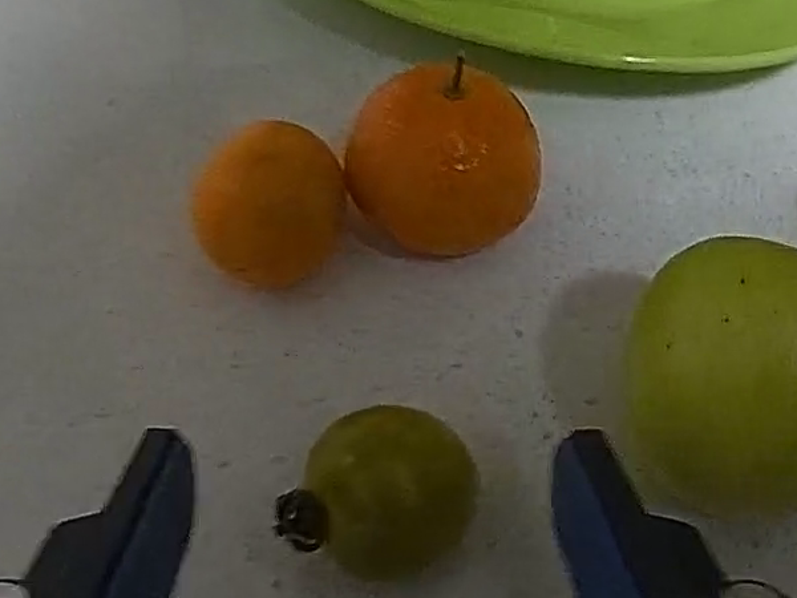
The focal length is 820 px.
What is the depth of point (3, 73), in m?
0.223
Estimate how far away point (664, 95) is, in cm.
21.2
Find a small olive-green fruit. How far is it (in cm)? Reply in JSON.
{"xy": [389, 489], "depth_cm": 12.0}
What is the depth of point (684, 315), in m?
0.119
